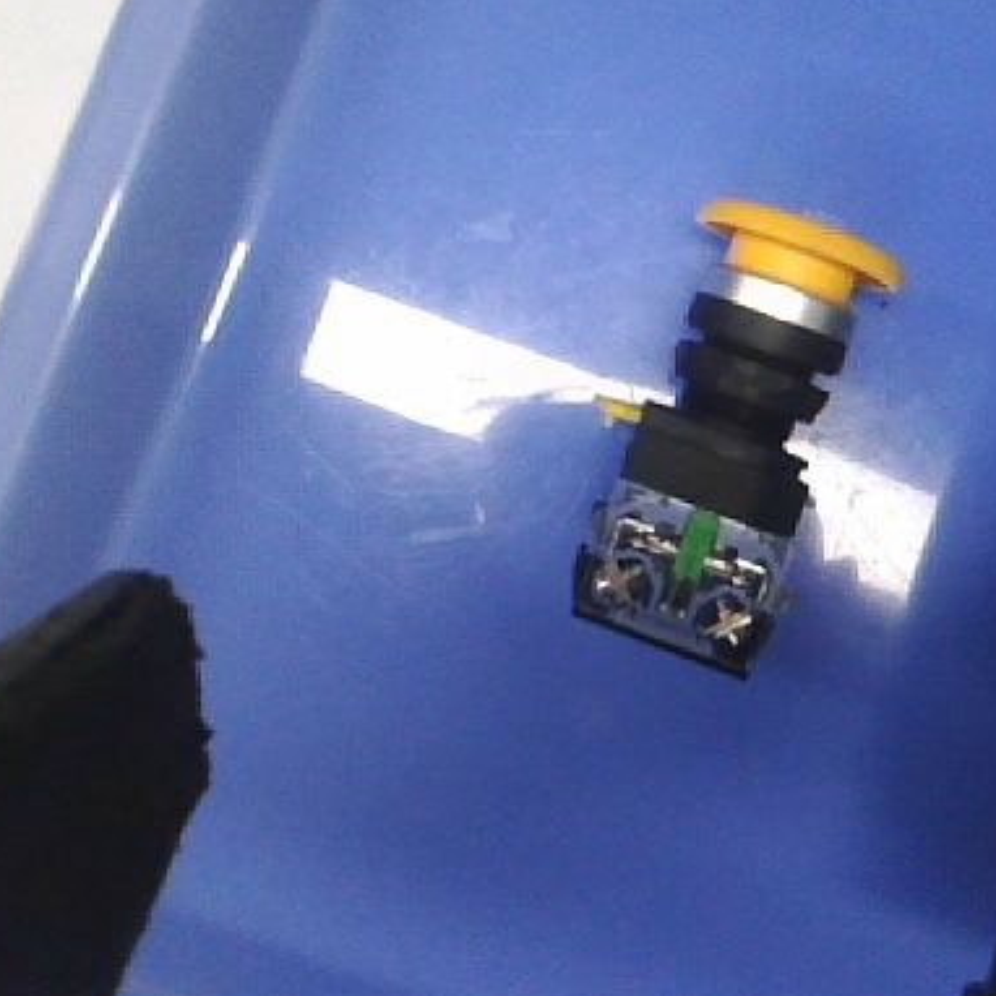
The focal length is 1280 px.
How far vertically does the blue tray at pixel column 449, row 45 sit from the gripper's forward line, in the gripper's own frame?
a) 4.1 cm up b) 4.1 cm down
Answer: a
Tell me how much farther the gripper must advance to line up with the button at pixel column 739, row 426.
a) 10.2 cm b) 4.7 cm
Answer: a
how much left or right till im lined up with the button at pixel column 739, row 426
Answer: 1.9 cm to the right
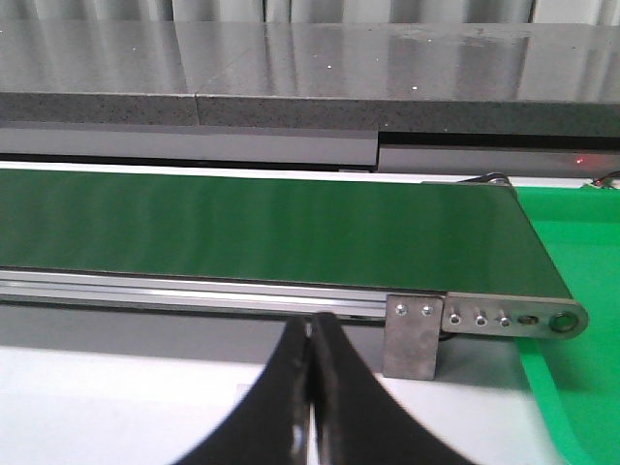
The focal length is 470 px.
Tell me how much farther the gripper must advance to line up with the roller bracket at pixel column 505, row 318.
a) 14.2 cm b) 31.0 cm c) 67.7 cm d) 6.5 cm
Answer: a
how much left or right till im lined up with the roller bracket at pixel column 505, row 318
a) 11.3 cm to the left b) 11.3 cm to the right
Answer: b
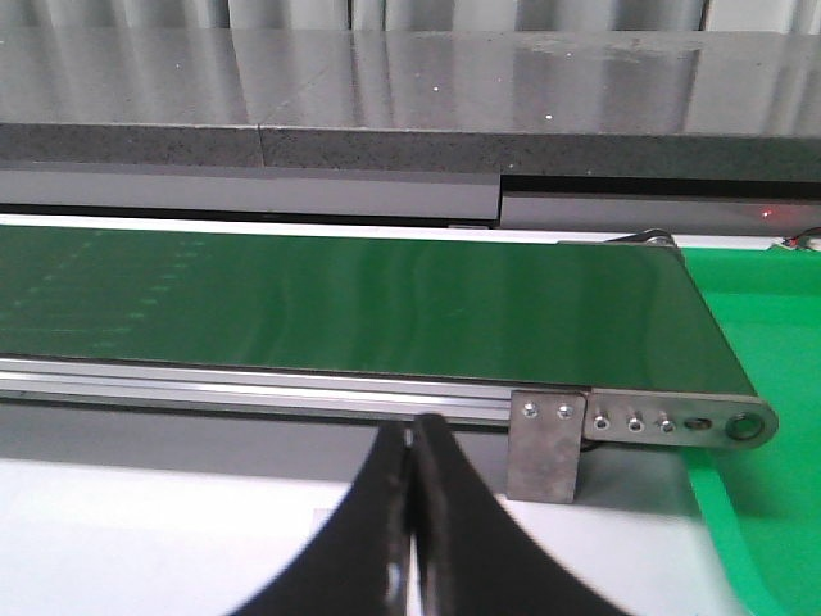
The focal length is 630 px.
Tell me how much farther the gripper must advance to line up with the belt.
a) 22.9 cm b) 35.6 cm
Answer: a
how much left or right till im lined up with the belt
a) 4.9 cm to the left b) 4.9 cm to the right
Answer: a
